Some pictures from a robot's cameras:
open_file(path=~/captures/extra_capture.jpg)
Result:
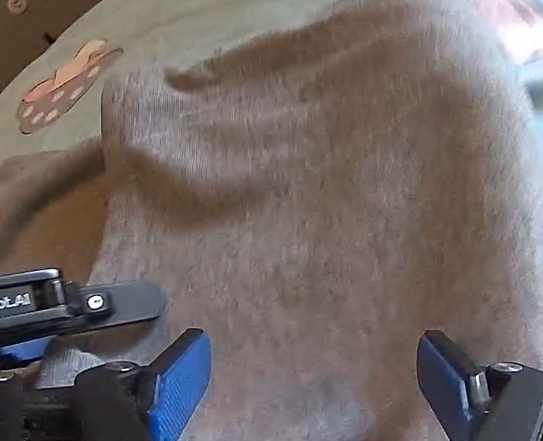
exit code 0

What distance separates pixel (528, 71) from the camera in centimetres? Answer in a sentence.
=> The distance between the lens and pixel (528, 71) is 22.9 centimeters.
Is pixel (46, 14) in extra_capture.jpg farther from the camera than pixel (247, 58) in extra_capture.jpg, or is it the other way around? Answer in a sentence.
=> Between pixel (46, 14) in extra_capture.jpg and pixel (247, 58) in extra_capture.jpg, the more distant from the lens is pixel (46, 14) in extra_capture.jpg.
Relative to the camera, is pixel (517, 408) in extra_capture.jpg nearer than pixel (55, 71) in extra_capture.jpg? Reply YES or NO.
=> YES.
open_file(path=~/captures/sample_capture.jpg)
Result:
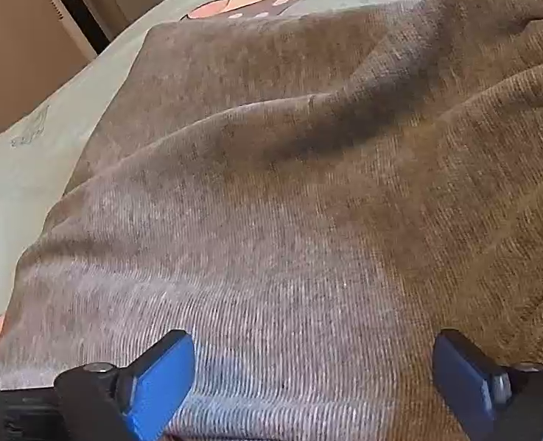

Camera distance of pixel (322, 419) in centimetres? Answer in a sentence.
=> The camera's distance to pixel (322, 419) comes out to 13.8 centimeters.
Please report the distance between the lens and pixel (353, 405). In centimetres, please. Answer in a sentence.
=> From where the picture was taken, pixel (353, 405) is about 13.9 centimeters away.
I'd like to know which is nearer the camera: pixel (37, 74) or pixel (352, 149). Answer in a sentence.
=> Looking at pixel (37, 74) and pixel (352, 149), the camera sits closer to pixel (352, 149).
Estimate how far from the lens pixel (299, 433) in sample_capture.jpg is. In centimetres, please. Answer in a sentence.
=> By my estimate, pixel (299, 433) in sample_capture.jpg is 13.7 centimeters from the camera.
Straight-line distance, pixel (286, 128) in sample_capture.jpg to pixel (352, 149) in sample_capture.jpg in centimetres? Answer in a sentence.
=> The estimated distance from pixel (352, 149) in sample_capture.jpg to pixel (286, 128) in sample_capture.jpg is 2.7 centimeters.
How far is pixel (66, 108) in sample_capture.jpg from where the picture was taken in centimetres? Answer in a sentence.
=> The depth of pixel (66, 108) in sample_capture.jpg is 50.9 centimeters.
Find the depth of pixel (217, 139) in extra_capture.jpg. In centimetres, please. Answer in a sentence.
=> The camera sees pixel (217, 139) in extra_capture.jpg at a depth of 22.2 centimeters.
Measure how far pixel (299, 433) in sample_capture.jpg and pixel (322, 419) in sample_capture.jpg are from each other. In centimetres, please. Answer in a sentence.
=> distance from pixel (299, 433) in sample_capture.jpg to pixel (322, 419) in sample_capture.jpg is roughly 0.8 centimeters
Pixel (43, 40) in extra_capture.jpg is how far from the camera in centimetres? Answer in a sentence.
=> Seen from the camera, pixel (43, 40) in extra_capture.jpg lies at a depth of 130.5 centimeters.
